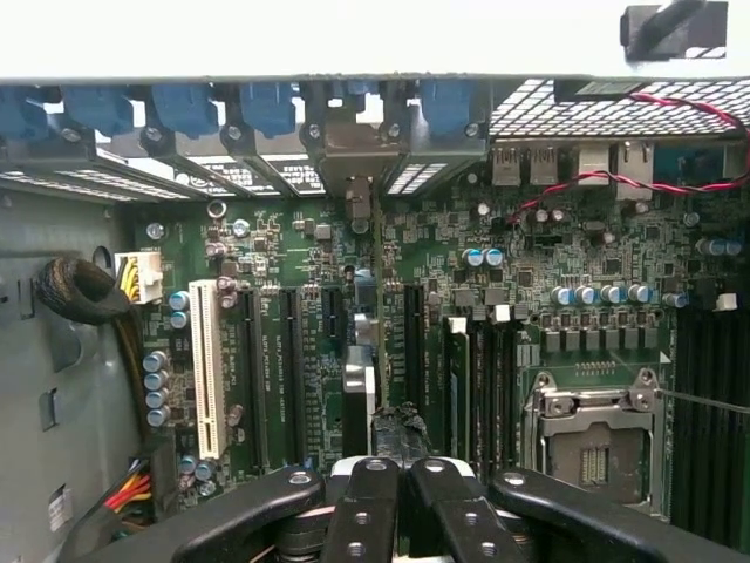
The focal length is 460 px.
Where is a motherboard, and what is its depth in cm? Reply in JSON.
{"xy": [522, 329], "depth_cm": 23.6}
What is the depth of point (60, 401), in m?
0.177
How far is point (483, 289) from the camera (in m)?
0.233
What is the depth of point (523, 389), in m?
0.240
